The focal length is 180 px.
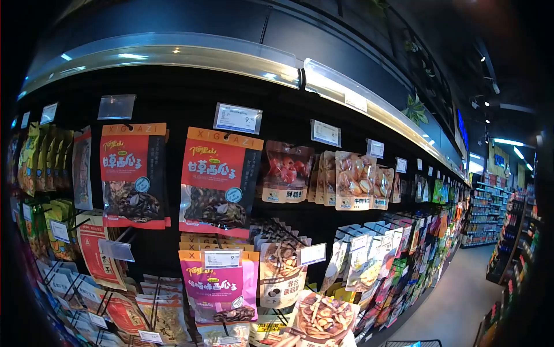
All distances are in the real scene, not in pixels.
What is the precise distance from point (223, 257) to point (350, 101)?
0.38m

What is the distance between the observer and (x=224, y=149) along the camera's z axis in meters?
0.38

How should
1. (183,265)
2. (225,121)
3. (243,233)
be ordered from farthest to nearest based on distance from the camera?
(243,233) > (183,265) > (225,121)

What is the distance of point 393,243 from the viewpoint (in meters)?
0.66

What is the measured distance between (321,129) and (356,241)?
0.31 m

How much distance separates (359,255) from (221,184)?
0.54 metres

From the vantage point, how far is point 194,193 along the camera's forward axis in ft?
1.19

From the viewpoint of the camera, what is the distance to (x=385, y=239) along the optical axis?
0.50 meters

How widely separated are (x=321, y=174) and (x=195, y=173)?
350 mm

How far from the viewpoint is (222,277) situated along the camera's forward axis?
0.34 meters

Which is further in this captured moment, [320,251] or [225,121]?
[320,251]

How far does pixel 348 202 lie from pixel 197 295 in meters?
0.45

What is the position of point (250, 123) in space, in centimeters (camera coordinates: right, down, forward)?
(-4.8, -8.7, 28.5)

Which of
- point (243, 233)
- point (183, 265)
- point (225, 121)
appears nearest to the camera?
point (225, 121)

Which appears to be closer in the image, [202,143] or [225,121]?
[225,121]

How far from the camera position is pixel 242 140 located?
38.9 cm

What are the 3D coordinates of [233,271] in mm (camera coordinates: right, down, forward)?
(-103, 217, 354)

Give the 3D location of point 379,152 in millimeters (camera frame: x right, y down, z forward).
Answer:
(277, -65, 428)

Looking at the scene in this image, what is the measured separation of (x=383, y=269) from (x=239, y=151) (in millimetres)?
794

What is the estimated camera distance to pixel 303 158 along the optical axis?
0.49 m

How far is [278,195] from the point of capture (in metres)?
0.45

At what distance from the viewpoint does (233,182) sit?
0.38 meters

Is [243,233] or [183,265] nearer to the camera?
[183,265]
